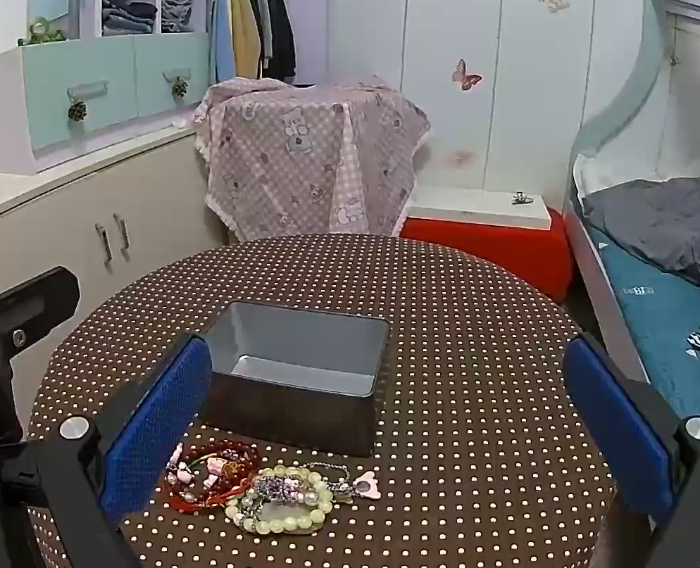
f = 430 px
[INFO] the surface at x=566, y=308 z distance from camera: 162.5 centimetres
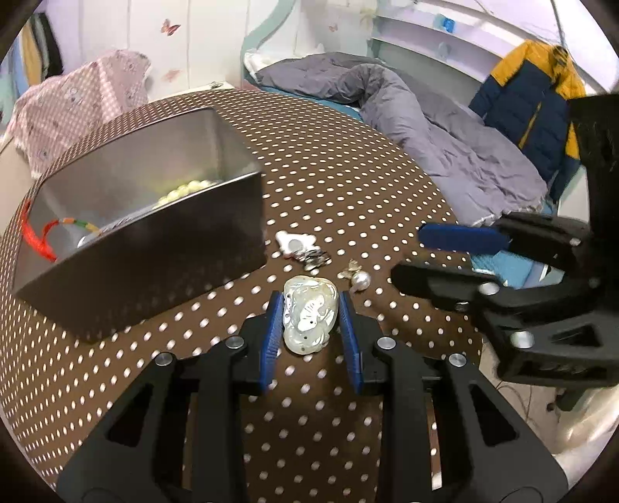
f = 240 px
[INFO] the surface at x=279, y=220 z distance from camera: 17.0 centimetres
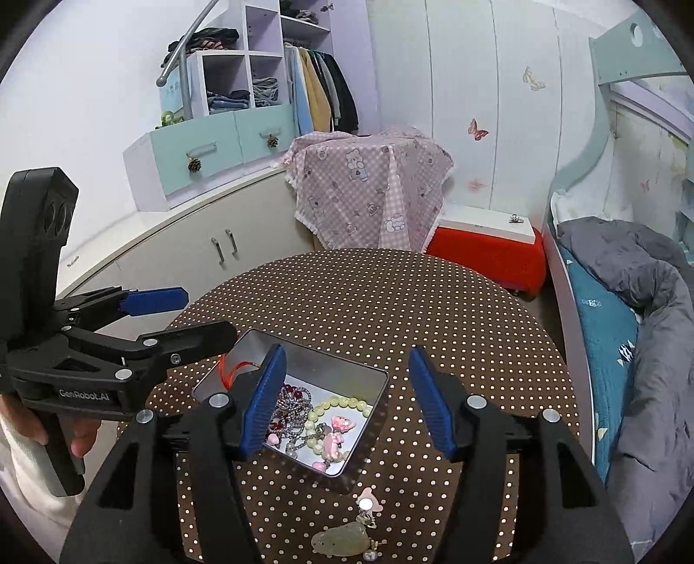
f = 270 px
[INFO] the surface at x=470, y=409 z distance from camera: 7.0 centimetres
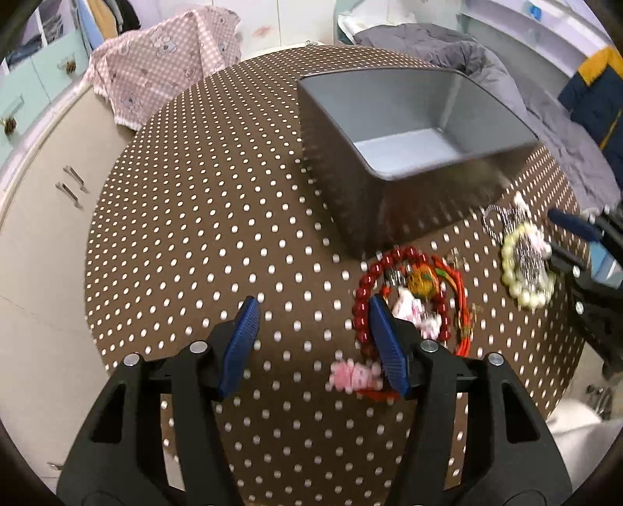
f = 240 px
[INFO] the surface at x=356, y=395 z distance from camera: 9.9 centimetres
